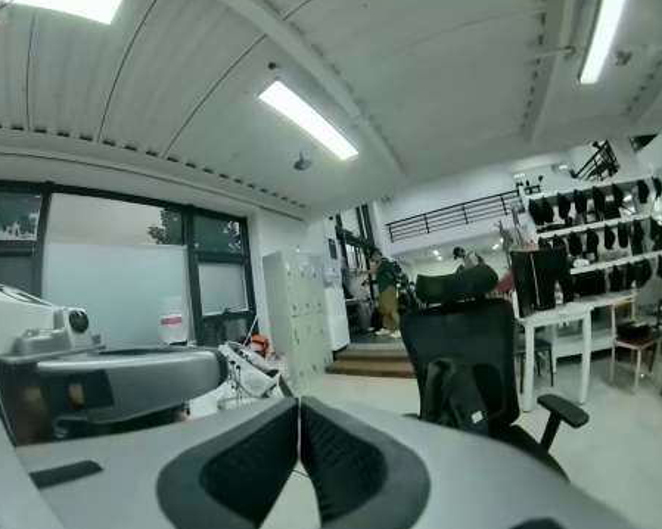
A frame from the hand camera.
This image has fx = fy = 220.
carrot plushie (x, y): not in this picture
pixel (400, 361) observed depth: 2.89 m
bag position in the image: (465, 394)
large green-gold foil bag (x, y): no large green-gold foil bag in this image
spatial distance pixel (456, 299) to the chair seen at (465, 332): 0.16 m
